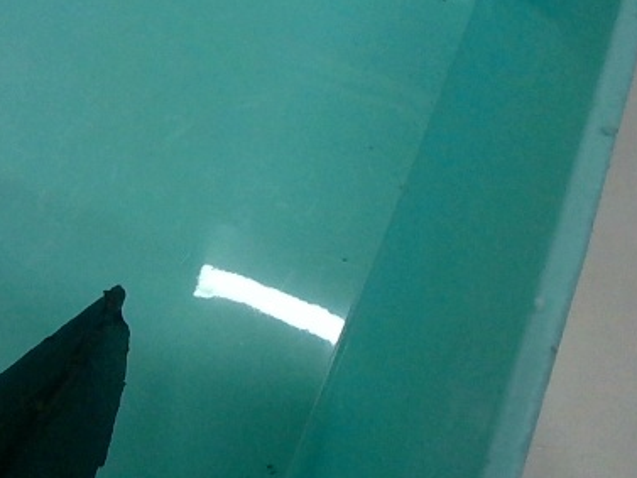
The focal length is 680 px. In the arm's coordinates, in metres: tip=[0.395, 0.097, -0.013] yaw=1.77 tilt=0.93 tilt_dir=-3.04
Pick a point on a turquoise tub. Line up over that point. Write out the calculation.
Turquoise tub: at (257, 41)
Where the gripper would land: (347, 368)
Offset right in the image ≈ -0.028 m
Offset up in the image ≈ 0.088 m
Image right, in the arm's axes = (cos(yaw), sin(yaw)) = (cos(1.77), sin(1.77)) = (-0.198, 0.980)
Image up, in the arm's axes = (-sin(yaw), cos(yaw)) = (-0.980, -0.198)
Move = offset right × image right + offset up × image up = -0.028 × (-0.198, 0.980) + 0.088 × (-0.980, -0.198) = (-0.081, -0.045) m
Goal = tip + move = (0.395, 0.097) + (-0.081, -0.045) = (0.314, 0.052) m
Length of the move = √((-0.081)² + (-0.045)²) = 0.093 m
Lined up before the move (within 0.02 m)? 0.093 ≥ 0.02, so no
